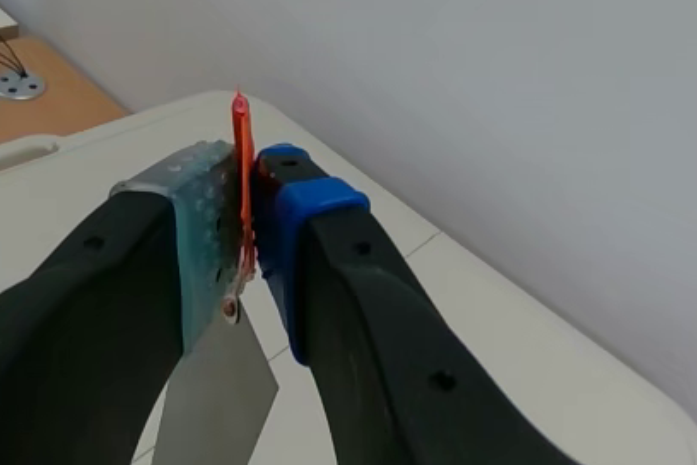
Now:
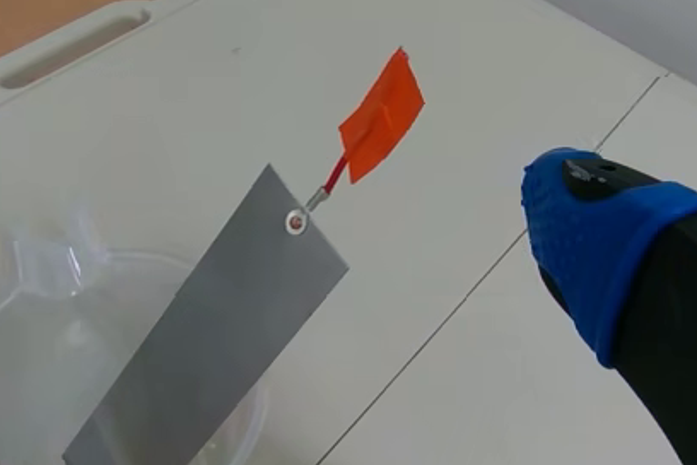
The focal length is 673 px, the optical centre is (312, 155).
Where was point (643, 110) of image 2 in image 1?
[419, 256]
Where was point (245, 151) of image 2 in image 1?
hidden
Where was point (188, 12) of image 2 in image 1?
[89, 149]
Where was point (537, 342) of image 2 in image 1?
[302, 409]
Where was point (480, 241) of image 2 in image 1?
[276, 335]
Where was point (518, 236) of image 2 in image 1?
hidden
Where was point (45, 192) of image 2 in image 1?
out of view
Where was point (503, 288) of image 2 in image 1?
[285, 369]
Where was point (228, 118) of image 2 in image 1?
hidden
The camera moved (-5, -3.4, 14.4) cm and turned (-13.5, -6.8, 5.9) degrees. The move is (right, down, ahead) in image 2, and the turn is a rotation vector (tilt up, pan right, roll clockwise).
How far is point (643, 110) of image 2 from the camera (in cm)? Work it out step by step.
In image 1: (419, 256)
Lens distortion: small
With the camera's turn undone = (419, 256) rotated by (13.5, 6.8, -5.9) degrees = (504, 81)
Shift in x = 504 − 643 = -139 px
Pixels from centre = 504 − 312 = 192 px
Depth = (focal length × move right − pixels from centre × move ahead) / shift = (673 × (-5) − 192 × 14.4) / (-139) = (-3365 − 2764.8) / (-139) = -6129.8 / (-139) = 44.1 cm
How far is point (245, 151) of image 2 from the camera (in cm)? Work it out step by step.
In image 1: hidden, so can't triangulate
Depth by eye ≈ 37.7 cm
